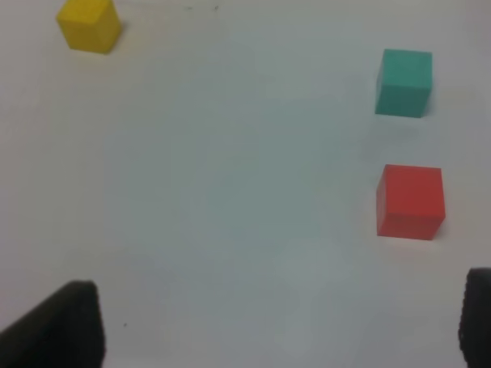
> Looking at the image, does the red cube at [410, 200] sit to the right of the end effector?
Yes.
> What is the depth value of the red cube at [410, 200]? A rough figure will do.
Approximately 34 centimeters.
